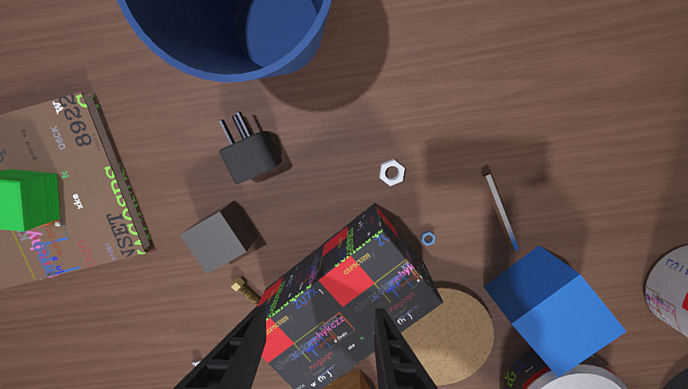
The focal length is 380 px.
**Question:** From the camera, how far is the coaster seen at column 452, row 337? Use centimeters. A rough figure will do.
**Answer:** ~30 cm.

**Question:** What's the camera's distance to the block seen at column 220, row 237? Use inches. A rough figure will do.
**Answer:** ~10 in.

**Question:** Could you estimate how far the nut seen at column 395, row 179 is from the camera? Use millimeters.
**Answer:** ~266 mm.

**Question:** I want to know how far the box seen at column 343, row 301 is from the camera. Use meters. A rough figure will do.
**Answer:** ~0.22 m.

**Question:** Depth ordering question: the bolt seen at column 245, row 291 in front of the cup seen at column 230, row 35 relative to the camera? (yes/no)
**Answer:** No.

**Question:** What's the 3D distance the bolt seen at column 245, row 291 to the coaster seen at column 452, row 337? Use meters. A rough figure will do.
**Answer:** ~0.17 m.

